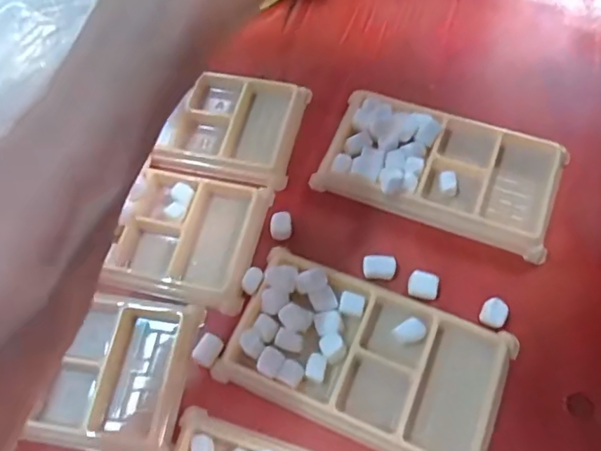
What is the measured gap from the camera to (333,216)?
1.007ft

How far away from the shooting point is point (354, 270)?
11.46 inches

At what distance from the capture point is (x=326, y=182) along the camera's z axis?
0.317 m

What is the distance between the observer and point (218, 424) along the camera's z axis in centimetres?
25.2

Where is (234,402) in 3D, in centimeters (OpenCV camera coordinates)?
(-3.4, 9.1, 26.5)

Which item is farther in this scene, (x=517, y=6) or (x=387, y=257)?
(x=517, y=6)

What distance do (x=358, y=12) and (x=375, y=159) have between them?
0.144 metres

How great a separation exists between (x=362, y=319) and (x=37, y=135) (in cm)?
18.0

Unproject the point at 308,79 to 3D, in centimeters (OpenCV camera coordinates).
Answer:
(0.5, -10.1, 35.8)

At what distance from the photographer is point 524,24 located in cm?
40.1

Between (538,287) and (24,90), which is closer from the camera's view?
(538,287)

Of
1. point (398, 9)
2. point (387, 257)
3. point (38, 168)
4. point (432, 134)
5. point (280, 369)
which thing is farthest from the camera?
point (398, 9)

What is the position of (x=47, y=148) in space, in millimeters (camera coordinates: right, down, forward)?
(-73, -22, 147)

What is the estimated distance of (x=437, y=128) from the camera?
1.044 feet

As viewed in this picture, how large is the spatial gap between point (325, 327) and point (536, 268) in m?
0.123

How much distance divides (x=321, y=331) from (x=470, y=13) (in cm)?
27.5

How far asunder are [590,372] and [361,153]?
16.9 cm

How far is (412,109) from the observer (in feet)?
1.092

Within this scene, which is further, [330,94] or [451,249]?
[330,94]

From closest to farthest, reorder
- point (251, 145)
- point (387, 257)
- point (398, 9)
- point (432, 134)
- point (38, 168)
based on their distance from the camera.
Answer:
point (38, 168) < point (387, 257) < point (432, 134) < point (251, 145) < point (398, 9)

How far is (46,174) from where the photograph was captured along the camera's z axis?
142 millimetres

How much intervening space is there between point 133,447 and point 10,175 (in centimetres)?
16.1

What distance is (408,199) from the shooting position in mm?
301
